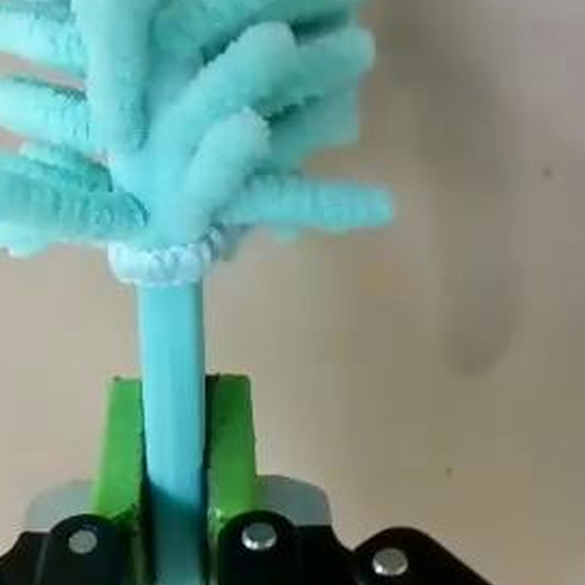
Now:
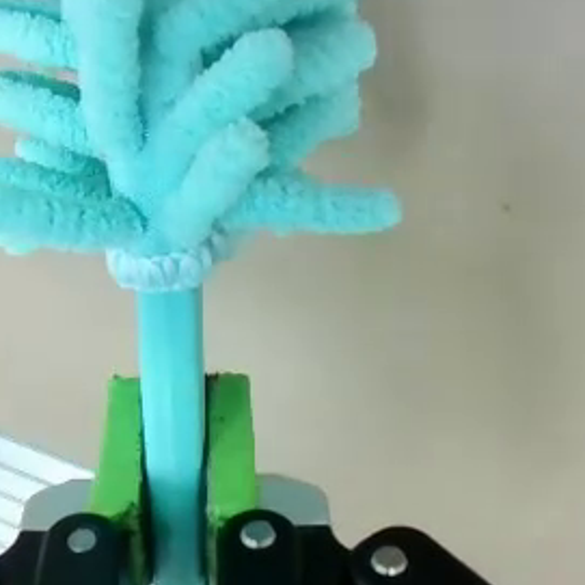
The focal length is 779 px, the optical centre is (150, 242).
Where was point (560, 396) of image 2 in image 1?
out of view
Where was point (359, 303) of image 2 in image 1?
hidden
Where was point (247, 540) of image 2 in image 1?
on the gripper
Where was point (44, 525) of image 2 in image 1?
on the gripper
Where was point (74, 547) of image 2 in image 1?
on the gripper
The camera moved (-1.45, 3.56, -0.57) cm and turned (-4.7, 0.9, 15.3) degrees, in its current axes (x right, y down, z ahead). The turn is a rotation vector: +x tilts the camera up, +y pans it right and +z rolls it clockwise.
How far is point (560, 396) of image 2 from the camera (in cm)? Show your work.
In image 1: out of view, so can't triangulate
Depth ≈ 26.6 cm
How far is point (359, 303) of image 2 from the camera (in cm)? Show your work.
In image 1: hidden, so can't triangulate
Depth ≈ 27.5 cm
